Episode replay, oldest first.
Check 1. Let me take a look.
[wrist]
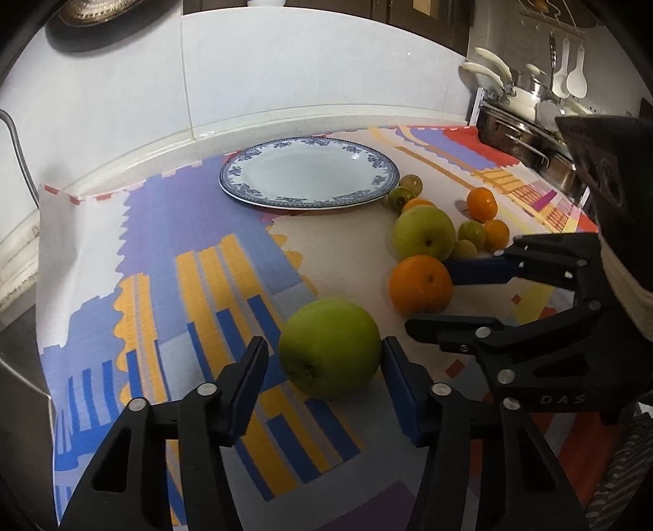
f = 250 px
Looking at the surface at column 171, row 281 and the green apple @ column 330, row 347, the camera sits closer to the green apple @ column 330, row 347.
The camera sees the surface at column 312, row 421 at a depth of 0.114 meters.
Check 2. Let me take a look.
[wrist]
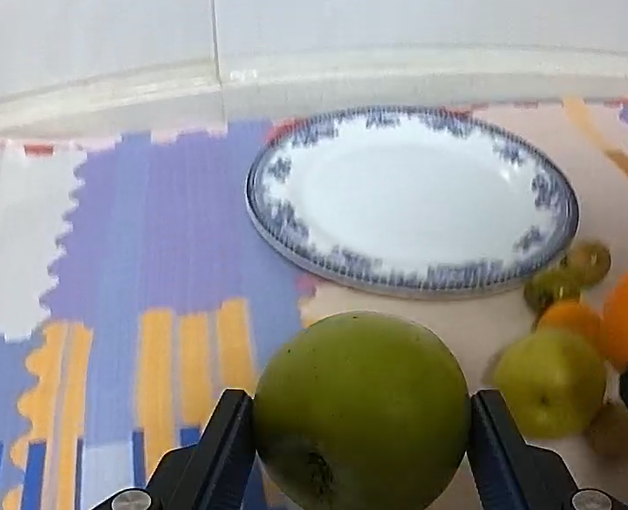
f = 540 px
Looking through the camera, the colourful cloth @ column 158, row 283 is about 0.296 meters away.
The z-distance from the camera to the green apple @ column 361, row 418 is 0.096 meters.
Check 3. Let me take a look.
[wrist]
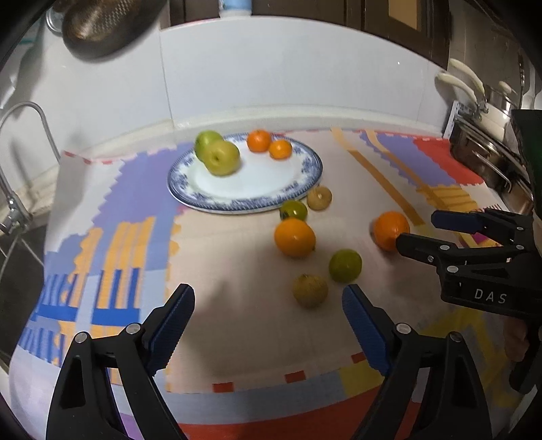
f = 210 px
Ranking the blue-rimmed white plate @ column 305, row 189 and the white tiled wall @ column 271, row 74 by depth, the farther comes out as the white tiled wall.
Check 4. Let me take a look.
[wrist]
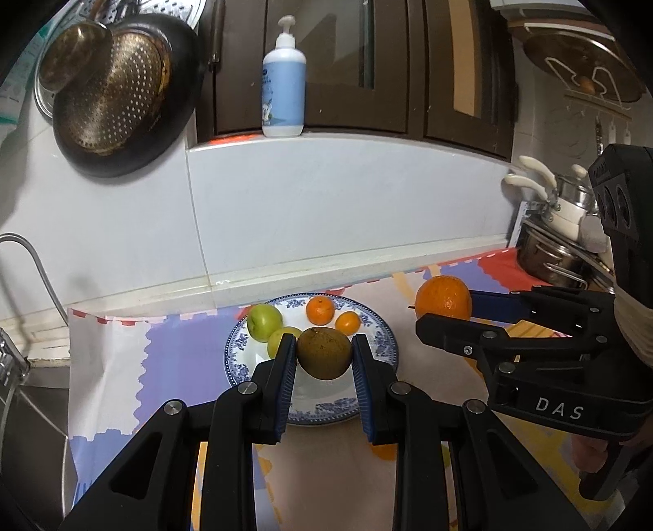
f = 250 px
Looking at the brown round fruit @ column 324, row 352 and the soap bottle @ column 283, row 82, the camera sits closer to the brown round fruit.
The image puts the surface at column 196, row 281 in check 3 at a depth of 0.170 meters.
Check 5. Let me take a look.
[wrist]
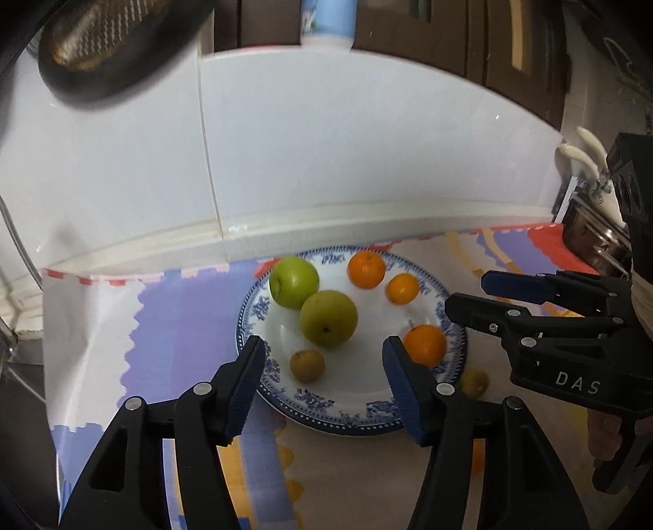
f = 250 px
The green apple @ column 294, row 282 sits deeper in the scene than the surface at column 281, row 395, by 0.050 meters.
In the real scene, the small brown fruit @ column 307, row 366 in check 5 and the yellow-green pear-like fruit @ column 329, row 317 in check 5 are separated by 0.041 meters, point to point.
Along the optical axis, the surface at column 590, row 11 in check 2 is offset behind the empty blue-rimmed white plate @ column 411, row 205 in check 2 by 0.074 meters.
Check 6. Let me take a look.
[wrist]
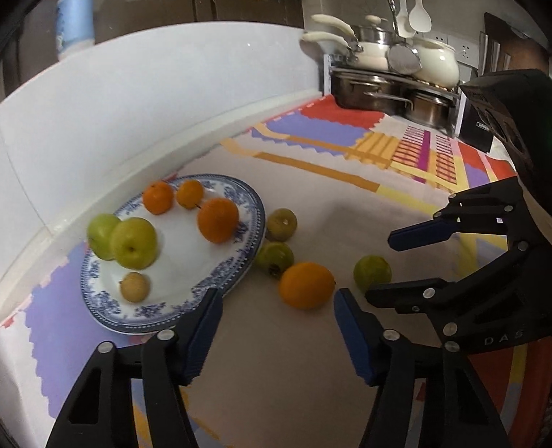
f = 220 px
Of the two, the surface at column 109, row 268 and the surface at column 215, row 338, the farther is the surface at column 109, row 268.
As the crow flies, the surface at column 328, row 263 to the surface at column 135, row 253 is 0.166 meters.
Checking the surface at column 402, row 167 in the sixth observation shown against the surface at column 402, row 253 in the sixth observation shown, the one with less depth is the surface at column 402, row 253 in the sixth observation shown.
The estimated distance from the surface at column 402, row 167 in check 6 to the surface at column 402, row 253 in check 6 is 0.181 meters.
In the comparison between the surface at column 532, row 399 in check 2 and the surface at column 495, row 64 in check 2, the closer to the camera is the surface at column 532, row 399 in check 2.
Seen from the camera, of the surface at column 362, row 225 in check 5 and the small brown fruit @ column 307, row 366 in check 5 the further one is the surface at column 362, row 225 in check 5.
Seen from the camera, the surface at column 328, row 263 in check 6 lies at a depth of 0.178 meters.
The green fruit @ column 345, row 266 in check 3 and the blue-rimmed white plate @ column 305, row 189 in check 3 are 0.110 meters apart.
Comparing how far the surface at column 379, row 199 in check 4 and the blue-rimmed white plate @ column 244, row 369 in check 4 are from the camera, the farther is the surface at column 379, row 199 in check 4.
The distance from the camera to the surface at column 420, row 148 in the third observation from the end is 0.351 meters.
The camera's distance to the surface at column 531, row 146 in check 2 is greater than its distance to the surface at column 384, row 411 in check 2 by 0.288 meters.
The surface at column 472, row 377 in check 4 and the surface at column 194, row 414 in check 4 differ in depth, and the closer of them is the surface at column 194, row 414 in check 4.
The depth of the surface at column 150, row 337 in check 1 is 0.139 meters.
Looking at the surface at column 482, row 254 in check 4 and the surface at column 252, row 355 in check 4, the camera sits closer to the surface at column 252, row 355 in check 4.
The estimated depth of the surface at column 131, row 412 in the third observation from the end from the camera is 0.205 meters.
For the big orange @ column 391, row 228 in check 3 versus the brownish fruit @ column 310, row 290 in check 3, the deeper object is the big orange.
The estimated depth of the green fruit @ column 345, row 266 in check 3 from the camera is 0.155 meters.
